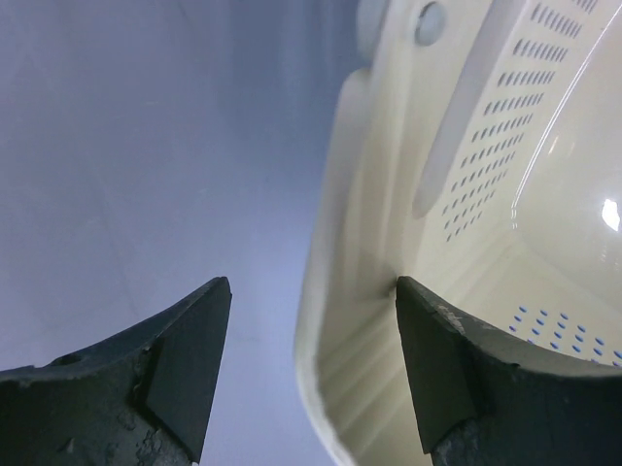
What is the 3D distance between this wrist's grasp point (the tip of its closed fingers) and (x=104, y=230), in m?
0.09

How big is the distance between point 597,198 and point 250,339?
23.6 cm

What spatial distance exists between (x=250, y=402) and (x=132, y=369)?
0.740 ft

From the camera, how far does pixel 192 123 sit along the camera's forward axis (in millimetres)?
188

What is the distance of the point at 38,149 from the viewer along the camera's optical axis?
0.13 metres

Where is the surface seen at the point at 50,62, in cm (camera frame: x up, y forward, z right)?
(6.0, 13.2, -9.4)

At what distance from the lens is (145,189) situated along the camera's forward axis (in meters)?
0.17

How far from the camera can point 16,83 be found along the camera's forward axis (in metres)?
0.12

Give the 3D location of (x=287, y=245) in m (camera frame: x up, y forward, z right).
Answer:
(-0.009, 0.273, -0.021)

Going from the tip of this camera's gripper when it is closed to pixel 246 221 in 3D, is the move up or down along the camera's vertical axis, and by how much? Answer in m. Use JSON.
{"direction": "up", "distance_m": 0.026}

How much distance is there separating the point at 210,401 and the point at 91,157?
0.11 meters

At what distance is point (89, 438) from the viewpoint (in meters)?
0.06

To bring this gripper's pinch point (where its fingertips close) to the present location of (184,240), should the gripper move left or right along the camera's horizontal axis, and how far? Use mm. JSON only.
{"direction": "left", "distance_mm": 67}

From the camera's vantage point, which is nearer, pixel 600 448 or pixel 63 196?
pixel 600 448

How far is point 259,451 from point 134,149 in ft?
0.81

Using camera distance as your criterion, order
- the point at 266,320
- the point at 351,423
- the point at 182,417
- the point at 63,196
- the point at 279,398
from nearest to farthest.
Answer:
the point at 182,417
the point at 351,423
the point at 63,196
the point at 266,320
the point at 279,398

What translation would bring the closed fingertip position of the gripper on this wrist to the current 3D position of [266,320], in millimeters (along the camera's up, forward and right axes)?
(-44, 122, -33)

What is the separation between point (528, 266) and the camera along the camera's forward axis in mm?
250

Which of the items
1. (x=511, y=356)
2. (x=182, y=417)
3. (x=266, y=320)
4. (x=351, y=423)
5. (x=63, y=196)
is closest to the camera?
(x=511, y=356)

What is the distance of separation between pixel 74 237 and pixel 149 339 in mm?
91

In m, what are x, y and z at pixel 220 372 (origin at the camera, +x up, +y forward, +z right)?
(-0.089, 0.240, -0.062)

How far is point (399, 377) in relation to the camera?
0.456ft

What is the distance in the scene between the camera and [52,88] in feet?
0.44

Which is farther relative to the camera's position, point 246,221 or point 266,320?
point 266,320

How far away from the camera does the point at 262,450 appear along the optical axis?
0.30 meters

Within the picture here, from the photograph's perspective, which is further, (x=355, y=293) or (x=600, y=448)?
(x=355, y=293)

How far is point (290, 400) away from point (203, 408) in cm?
22.6
